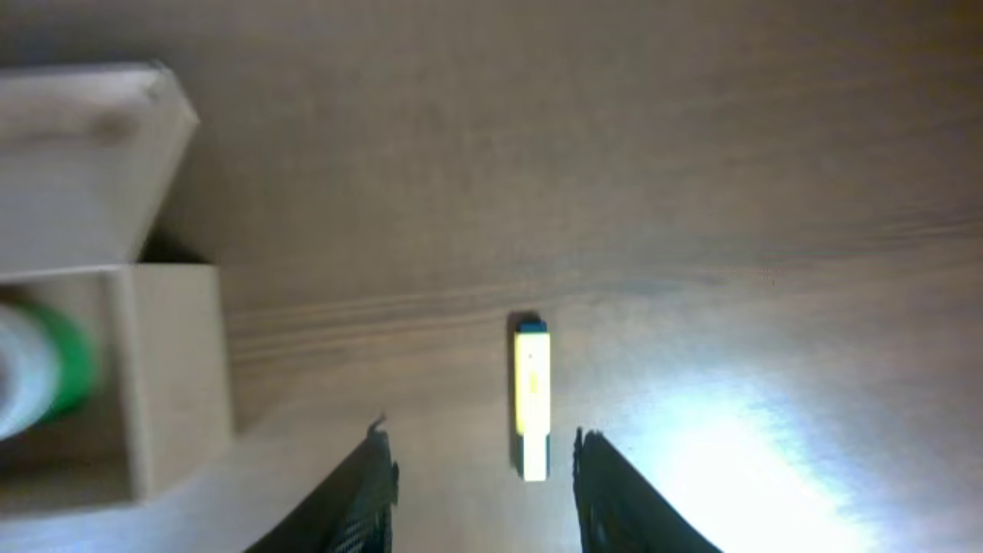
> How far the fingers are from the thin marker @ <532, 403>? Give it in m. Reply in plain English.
The fingertips are 0.279 metres from the thin marker @ <532, 403>.
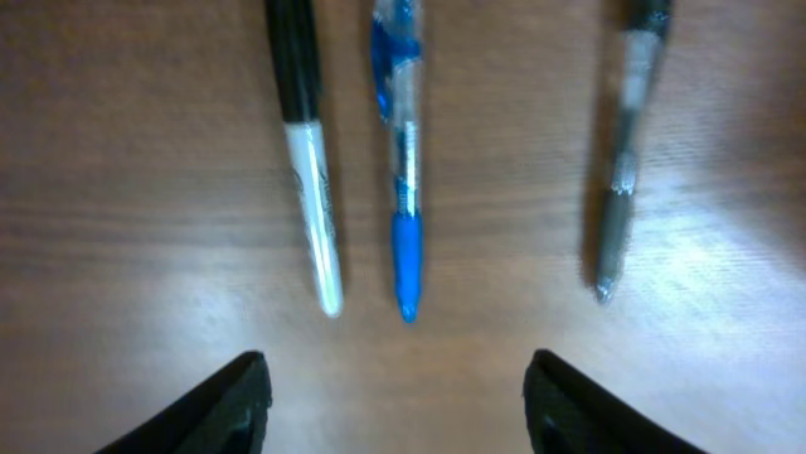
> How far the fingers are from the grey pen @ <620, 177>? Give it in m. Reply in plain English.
The fingertips are 0.113 metres from the grey pen @ <620, 177>.
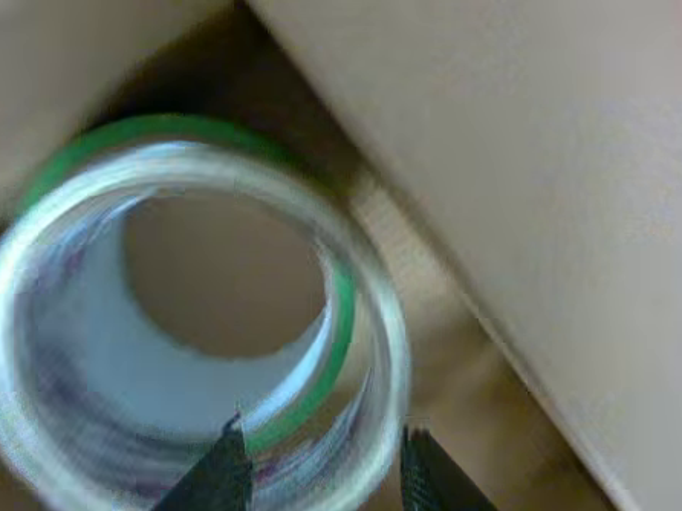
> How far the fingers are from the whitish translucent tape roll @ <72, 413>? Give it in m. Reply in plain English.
The fingertips are 0.070 metres from the whitish translucent tape roll @ <72, 413>.
